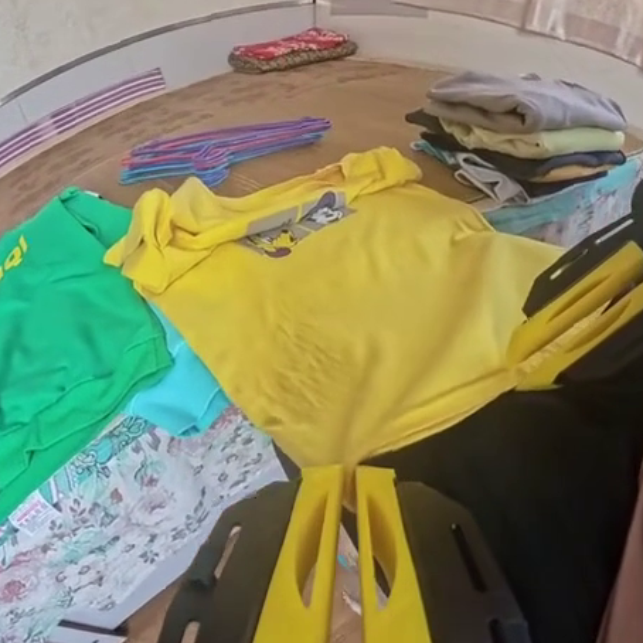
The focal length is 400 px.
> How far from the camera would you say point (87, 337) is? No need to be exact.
49 cm
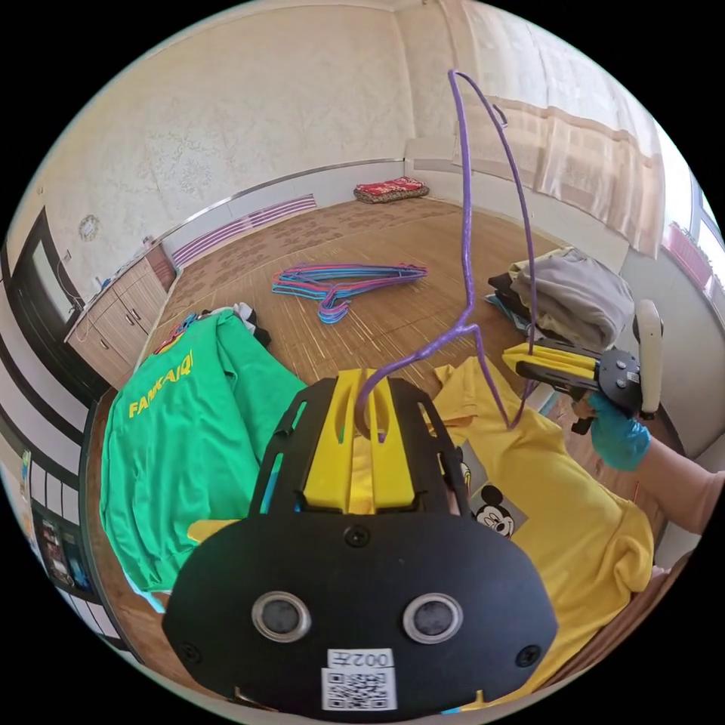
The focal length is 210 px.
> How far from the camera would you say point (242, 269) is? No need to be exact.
98 cm
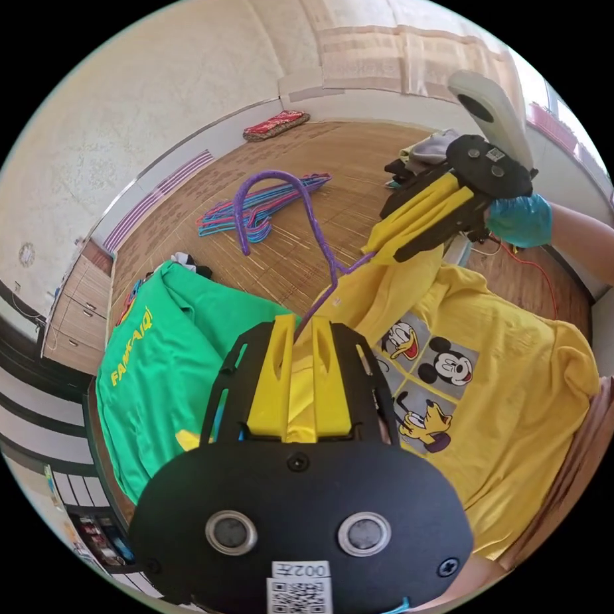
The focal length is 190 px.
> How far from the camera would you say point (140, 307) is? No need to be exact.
46 cm
